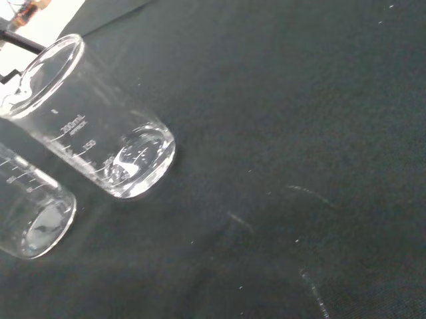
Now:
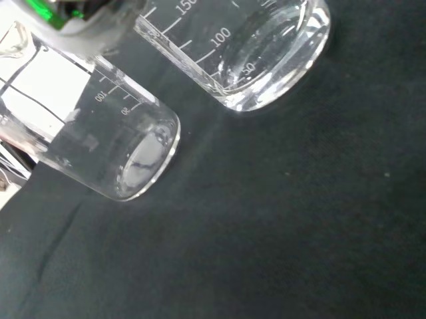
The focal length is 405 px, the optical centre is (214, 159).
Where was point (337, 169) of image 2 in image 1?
[171, 240]
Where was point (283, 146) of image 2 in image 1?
[145, 224]
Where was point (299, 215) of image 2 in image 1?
[151, 266]
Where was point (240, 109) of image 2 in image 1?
[119, 197]
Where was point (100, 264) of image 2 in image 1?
[11, 307]
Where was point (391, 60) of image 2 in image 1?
[200, 180]
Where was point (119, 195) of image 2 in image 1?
[25, 254]
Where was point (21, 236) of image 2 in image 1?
out of view
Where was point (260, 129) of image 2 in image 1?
[132, 211]
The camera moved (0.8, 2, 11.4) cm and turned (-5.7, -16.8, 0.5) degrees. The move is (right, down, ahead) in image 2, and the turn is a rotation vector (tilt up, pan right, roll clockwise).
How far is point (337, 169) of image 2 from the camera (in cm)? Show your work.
In image 1: (171, 240)
Lens distortion: small
Corrected for the turn = (171, 240) rotated by (5.7, 16.8, -0.5) degrees = (291, 199)
Disparity in x = 291 - 337 = -46 px
Pixels from centre = 291 - 214 = 77 px
Depth = (focal length × move right - pixels from centre × move ahead) / disparity = (405 × 0.8 - 77 × 11.4) / (-46) = (324 - 877.8) / (-46) = -553.8 / (-46) = 12.0 cm
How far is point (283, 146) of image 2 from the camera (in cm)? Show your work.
In image 1: (145, 224)
Lens distortion: small
Corrected for the turn = (145, 224) rotated by (5.7, 16.8, -0.5) degrees = (265, 183)
Disparity in y = 183 - 146 = 37 px
Pixels from centre = 183 - 159 = 24 px
Depth = (focal length × move down - pixels from centre × move ahead) / disparity = (405 × 2 - 24 × 11.4) / 37 = (810 - 273.6) / 37 = 536.4 / 37 = 14.5 cm
